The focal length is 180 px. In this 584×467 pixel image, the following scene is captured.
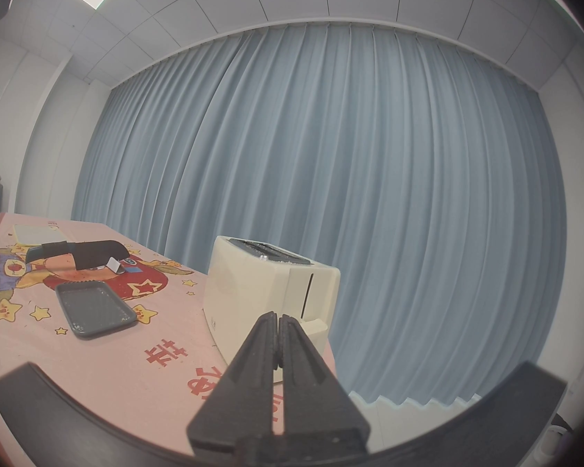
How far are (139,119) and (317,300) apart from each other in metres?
2.518

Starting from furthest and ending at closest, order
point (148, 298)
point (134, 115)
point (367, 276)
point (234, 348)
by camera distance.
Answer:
point (134, 115) → point (367, 276) → point (148, 298) → point (234, 348)

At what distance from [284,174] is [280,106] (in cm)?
48.0

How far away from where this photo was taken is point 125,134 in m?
1.444

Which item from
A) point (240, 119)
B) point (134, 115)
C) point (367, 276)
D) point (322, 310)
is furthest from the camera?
point (134, 115)

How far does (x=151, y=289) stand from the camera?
1.057ft

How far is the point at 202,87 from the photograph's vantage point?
116.1cm

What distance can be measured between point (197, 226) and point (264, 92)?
1.049m

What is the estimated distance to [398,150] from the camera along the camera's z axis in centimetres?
89.1

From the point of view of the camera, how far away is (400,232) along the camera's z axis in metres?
0.893

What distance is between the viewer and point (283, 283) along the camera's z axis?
0.594 feet

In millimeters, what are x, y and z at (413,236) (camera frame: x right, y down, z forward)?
(661, 21, 879)

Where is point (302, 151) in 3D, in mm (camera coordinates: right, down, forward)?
(66, -477, 984)

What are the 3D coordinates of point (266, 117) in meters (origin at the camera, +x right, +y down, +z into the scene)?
(-0.164, -0.766, 1.044)

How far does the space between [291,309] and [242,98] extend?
1.436m

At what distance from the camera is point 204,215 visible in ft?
3.603

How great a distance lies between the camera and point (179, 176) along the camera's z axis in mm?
1132

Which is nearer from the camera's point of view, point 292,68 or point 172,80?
point 292,68

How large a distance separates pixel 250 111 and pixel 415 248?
132.3 cm

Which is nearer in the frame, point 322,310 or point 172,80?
point 322,310

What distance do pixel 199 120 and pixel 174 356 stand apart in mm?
1508

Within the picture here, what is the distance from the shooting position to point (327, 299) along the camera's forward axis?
23.1 centimetres

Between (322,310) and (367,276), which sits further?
(367,276)
